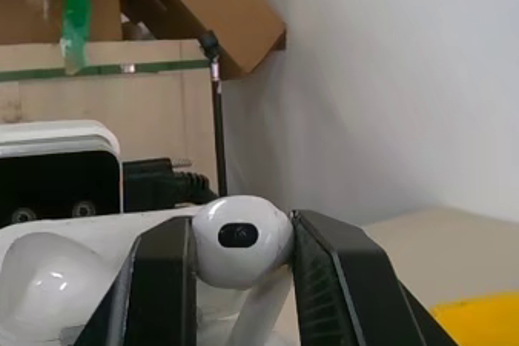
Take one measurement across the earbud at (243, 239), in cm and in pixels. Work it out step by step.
True size ≈ 1.5 cm
Endpoints: (238, 195), (249, 287)
Apparent size = √((249 − 238)² + (287 − 195)²) = 93 px
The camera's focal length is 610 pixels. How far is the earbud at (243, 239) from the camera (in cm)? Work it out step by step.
Depth = focal length × true size / apparent size = 610 × 1.5 / 93 = 9.8 cm
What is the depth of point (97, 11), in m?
1.012
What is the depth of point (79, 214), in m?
0.193
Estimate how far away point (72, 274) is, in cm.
12.5
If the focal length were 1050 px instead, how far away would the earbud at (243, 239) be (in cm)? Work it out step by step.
Depth = focal length × true size / apparent size = 1050 × 1.5 / 93 = 16.9 cm
